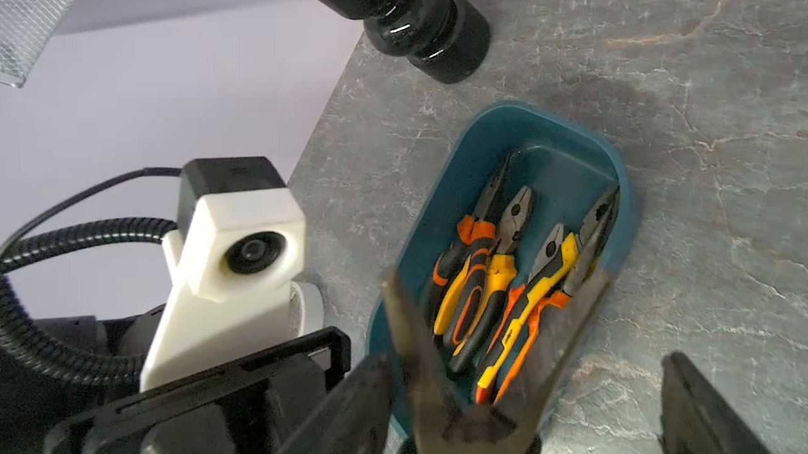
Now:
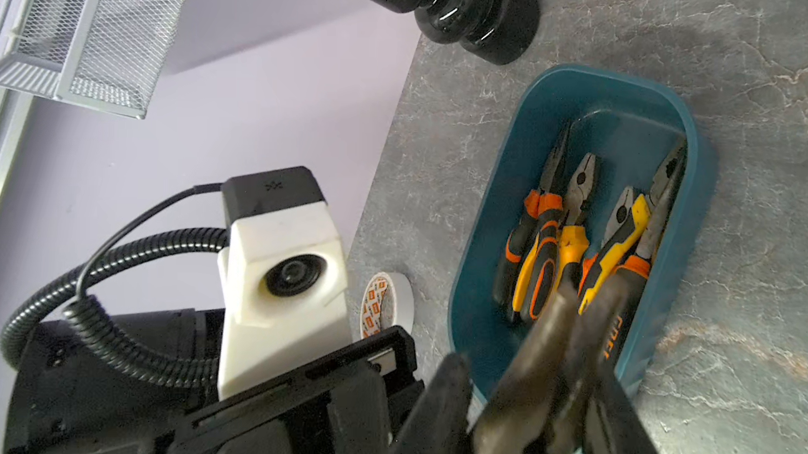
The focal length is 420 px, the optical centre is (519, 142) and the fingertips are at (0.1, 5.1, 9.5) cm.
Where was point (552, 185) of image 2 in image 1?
[487, 213]
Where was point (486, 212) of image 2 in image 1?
[418, 232]
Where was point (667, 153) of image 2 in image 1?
[598, 197]
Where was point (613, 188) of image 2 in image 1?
[544, 222]
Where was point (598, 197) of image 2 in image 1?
[529, 229]
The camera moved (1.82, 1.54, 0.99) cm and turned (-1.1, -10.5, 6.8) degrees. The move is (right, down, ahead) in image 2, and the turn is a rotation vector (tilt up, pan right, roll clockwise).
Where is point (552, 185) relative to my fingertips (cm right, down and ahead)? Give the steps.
Same point in image 1: (487, 213)
Lens distortion: small
With the camera's turn undone = (487, 213) rotated by (1.1, 10.5, -6.8) degrees = (572, 204)
Parallax in x = 572 - 552 = 20 px
Pixels from centre = 572 - 519 = 53 px
Depth = (focal length × move right - pixels from centre × move ahead) / parallax = (420 × 1.82 - 53 × 0.99) / 20 = (764.4 - 52.47) / 20 = 711.93 / 20 = 35.6 cm
Right of the camera ≈ 2.8 cm
Down from the camera ≈ 3.4 cm
From the fingertips = (right, down, depth) - fingertips = (2.8, 3.4, 35.6) - (0.1, 5.1, 9.5) = (2.7, -1.7, 26.1) cm
Between the fingers? no
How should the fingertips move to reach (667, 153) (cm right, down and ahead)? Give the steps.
Same point in image 1: (598, 197)
Lens distortion: small, but non-square pixels can throw off triangulation
Depth by eye ≈ 31.5 cm
Right of the camera = (x - centre x) × depth / focal length = (667 - 519) × 31.5 / 420 = 11.1 cm
Down from the camera = (y - centre y) × depth / focal length = (153 - 142) × 31.5 / 420 = 0.8 cm
From the fingertips = (right, down, depth) - fingertips = (11.1, 0.8, 31.5) - (0.1, 5.1, 9.5) = (11.0, -4.3, 22.0) cm
Between the fingers? no
